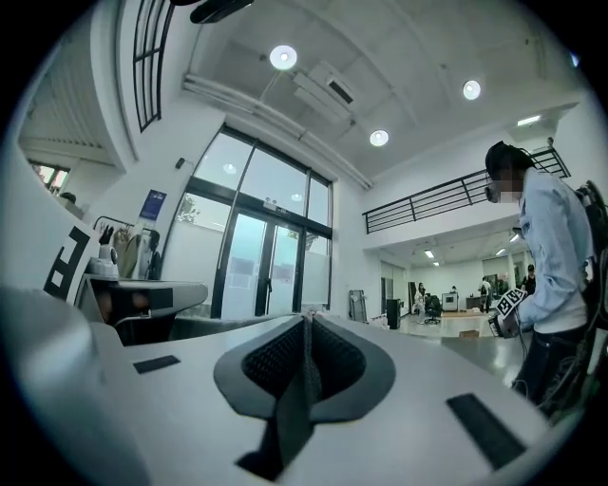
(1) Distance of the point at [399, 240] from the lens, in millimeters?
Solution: The distance from the camera to the point at [399, 240] is 3545 millimeters.
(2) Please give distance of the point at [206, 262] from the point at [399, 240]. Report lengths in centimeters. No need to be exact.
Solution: The point at [399, 240] lies at a distance from the point at [206, 262] of about 444 centimeters.
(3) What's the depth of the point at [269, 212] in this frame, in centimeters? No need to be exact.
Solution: In camera coordinates, the point at [269, 212] has a depth of 288 centimeters.
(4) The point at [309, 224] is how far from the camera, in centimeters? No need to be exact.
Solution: The z-distance from the camera to the point at [309, 224] is 347 centimeters.
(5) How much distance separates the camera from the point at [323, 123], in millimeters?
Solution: Looking through the camera, the point at [323, 123] is about 3649 millimeters away.
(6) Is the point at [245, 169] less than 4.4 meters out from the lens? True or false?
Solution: true
